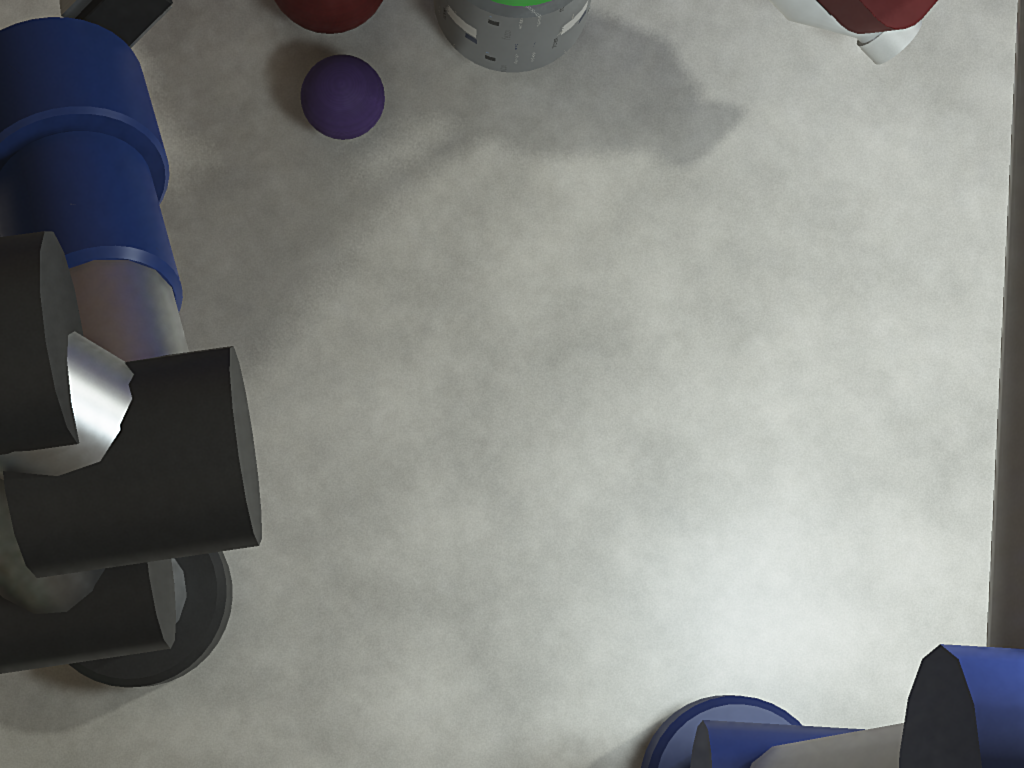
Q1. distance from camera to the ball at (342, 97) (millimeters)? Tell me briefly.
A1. Looks like 885 millimetres.

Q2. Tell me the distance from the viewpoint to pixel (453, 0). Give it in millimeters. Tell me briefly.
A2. The camera is 868 millimetres from pixel (453, 0).

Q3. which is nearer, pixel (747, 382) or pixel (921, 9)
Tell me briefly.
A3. pixel (921, 9)

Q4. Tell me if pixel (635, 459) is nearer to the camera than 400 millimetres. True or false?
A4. False

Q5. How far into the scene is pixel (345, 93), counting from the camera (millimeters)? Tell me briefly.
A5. It's about 885 millimetres away.

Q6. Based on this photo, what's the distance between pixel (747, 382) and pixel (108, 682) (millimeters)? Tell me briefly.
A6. Roughly 350 millimetres.

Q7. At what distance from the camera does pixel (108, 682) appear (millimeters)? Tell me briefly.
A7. Pixel (108, 682) sits about 844 millimetres away.

